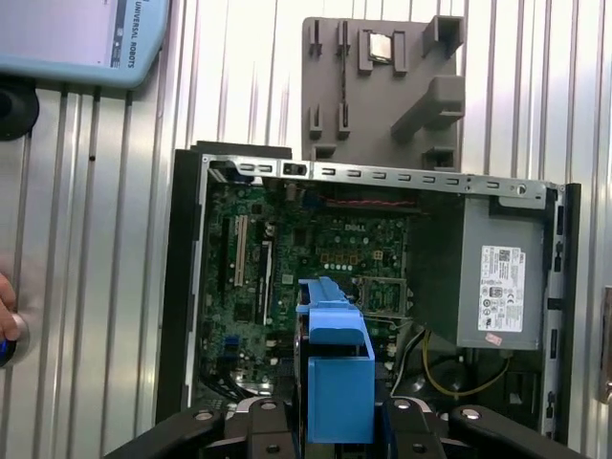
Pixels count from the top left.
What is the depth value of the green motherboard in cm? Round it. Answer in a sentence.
Its depth is about 47 cm.
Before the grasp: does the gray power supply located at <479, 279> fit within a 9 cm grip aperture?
no
